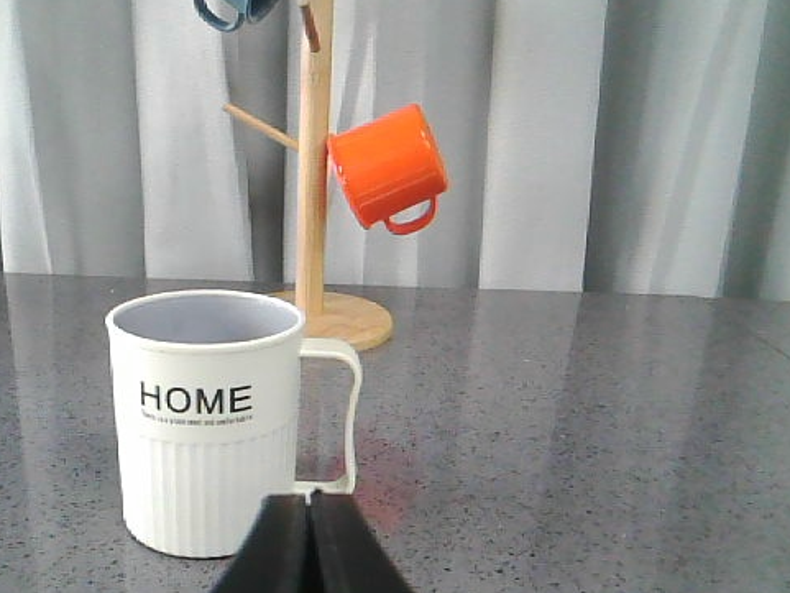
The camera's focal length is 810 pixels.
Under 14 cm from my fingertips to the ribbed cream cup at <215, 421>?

Nope.

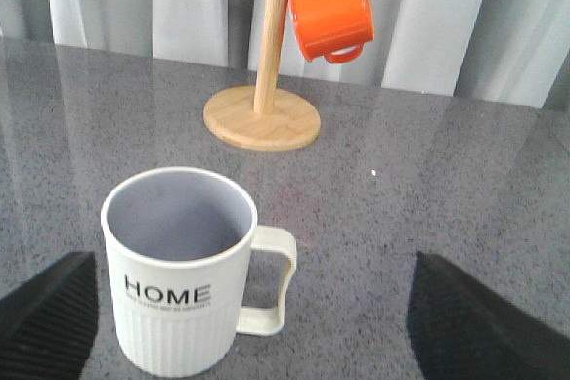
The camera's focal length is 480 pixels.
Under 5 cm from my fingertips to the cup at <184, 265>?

Nope.

